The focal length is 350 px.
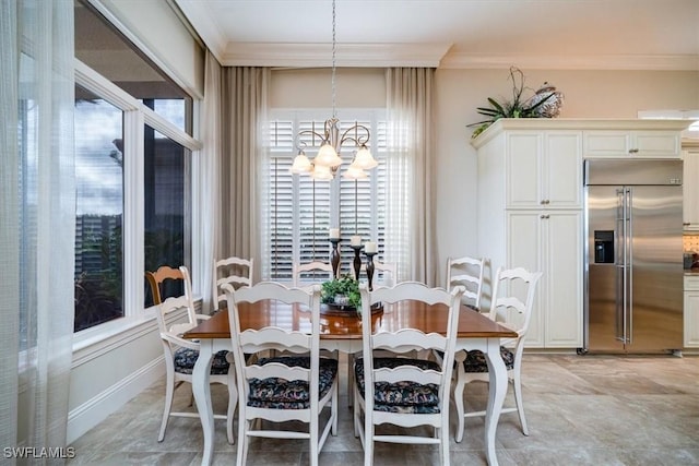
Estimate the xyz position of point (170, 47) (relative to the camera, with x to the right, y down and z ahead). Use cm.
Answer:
(-153, -160, 301)

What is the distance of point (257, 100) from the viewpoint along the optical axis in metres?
3.86

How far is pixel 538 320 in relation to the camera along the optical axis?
3441 millimetres

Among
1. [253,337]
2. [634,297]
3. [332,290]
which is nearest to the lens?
[253,337]

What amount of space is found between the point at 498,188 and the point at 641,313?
5.95 feet

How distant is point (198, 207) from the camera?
12.0 feet

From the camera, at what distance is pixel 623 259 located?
11.1ft

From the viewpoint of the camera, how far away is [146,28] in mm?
2641

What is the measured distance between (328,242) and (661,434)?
304cm

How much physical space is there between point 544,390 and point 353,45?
145 inches

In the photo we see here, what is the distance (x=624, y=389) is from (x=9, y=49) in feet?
14.0

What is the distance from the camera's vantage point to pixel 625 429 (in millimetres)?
2184

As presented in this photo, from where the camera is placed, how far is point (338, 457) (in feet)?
6.21

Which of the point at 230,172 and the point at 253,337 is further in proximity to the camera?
the point at 230,172

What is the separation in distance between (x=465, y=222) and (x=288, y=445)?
2.98 m

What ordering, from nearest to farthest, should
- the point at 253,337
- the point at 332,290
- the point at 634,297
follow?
the point at 253,337 → the point at 332,290 → the point at 634,297

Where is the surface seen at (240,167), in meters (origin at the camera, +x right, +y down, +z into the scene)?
(-1.19, -0.72, 3.83)

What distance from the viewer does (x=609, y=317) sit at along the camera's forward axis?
134 inches

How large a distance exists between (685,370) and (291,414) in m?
3.65

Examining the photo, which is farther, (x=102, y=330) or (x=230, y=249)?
(x=230, y=249)

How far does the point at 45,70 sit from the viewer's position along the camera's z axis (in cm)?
156

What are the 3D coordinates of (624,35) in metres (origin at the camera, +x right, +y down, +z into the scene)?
(2.84, -2.04, 3.62)

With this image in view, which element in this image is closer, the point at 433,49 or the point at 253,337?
the point at 253,337
